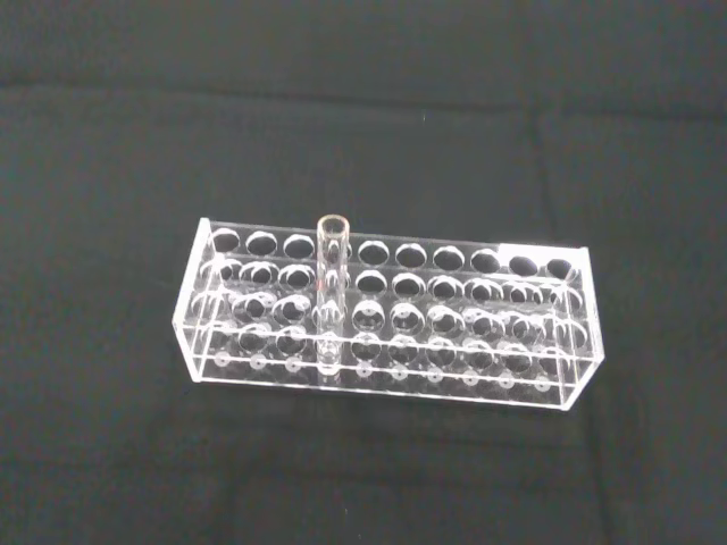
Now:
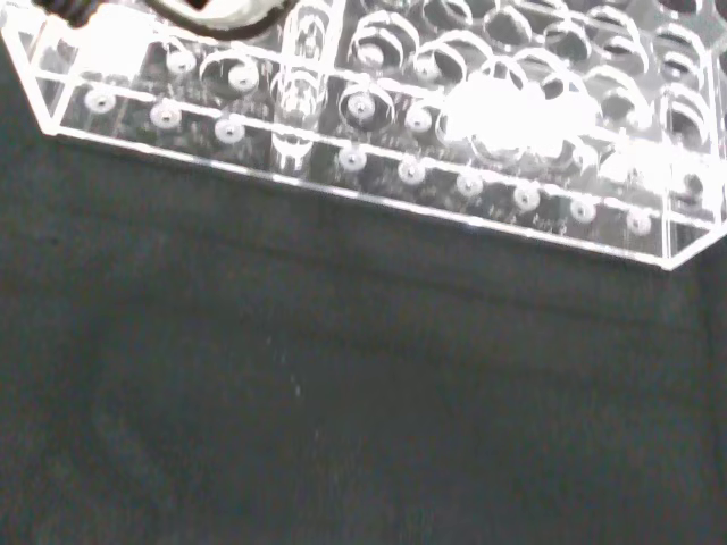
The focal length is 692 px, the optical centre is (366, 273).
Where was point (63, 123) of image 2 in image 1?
[203, 375]
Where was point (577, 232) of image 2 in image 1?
[503, 396]
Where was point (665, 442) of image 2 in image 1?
[573, 519]
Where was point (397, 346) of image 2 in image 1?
[401, 478]
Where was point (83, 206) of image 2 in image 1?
[218, 419]
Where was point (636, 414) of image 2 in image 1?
[553, 504]
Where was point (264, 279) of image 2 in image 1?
[320, 448]
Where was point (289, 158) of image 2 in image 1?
[328, 376]
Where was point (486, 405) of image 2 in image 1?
[458, 508]
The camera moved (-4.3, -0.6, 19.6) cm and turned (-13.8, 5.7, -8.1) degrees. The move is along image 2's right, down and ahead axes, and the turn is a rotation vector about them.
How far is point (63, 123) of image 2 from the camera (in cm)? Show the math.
In image 1: (203, 375)
Lens distortion: small
Corrected for the turn = (203, 375) rotated by (13.8, -5.7, 8.1) degrees = (127, 179)
Parallax in x = 127 − 63 = 64 px
Pixels from centre = 127 − 366 = -239 px
Depth = (focal length × move right − pixels from centre × move ahead) / parallax = (692 × (-4.3) − (-239) × 19.6) / 64 = (-2975.6 − (-4684.4)) / 64 = 1708.8 / 64 = 26.7 cm
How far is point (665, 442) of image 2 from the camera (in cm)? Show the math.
In image 1: (573, 519)
Lens distortion: small
Corrected for the turn = (573, 519) rotated by (13.8, -5.7, 8.1) degrees = (468, 360)
Parallax in x = 468 − 665 = -197 px
Pixels from centre = 468 − 366 = 102 px
Depth = (focal length × move right − pixels from centre × move ahead) / parallax = (692 × (-4.3) − 102 × 19.6) / (-197) = (-2975.6 − 1999.2) / (-197) = -4974.8 / (-197) = 25.3 cm
